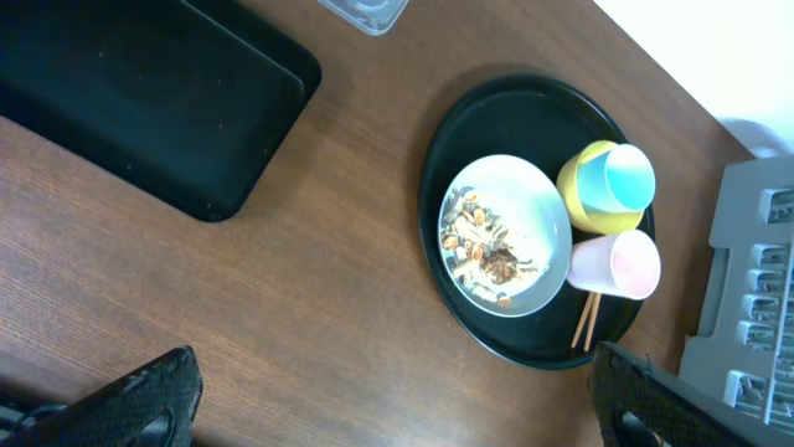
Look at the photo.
The real-world width of the light blue cup is close to 90 millimetres.
Looking through the camera, the plate at (509, 190) is about 482 millimetres away.
Looking through the camera, the black tray at (525, 117) is about 516 millimetres away.
